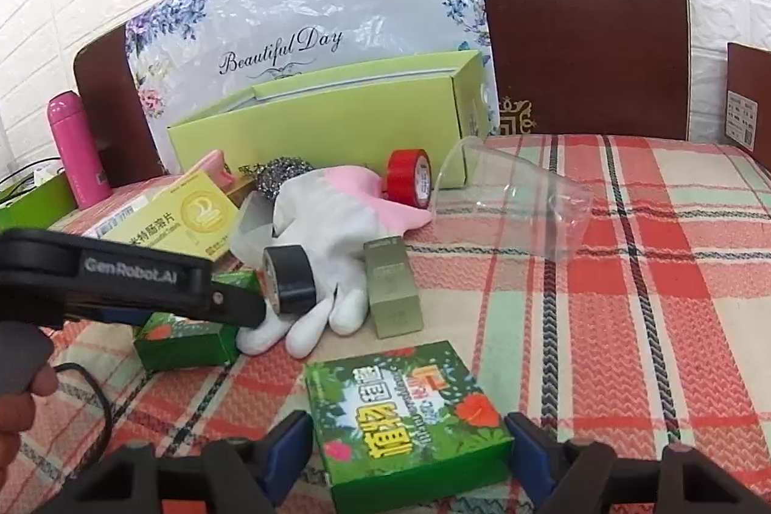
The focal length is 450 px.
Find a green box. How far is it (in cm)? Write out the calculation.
Pixel: (405, 427)
Opposite edges: (316, 443), (496, 411)
Size in the image = sqrt((496 - 316)^2 + (443 - 411)^2) = 183 px
Real size: about 5.3 cm
Distance = focal length * real size / size in the image = 450 * 5.3 / 183 = 13.0 cm
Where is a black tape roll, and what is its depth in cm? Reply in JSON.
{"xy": [290, 287], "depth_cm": 22.0}
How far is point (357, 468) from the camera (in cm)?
11.5
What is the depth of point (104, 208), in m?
0.53
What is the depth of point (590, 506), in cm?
6.7
